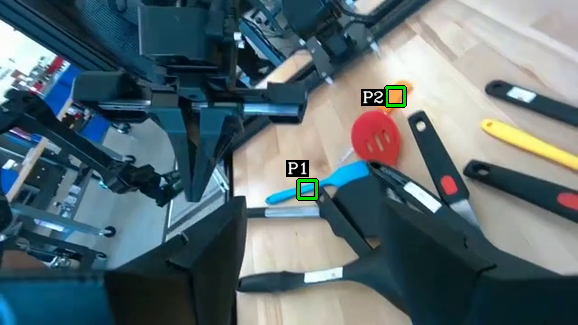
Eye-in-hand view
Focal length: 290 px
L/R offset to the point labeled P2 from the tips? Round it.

0.16 metres to the right

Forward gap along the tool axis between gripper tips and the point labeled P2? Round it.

0.38 metres

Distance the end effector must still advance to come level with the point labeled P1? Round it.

0.35 metres

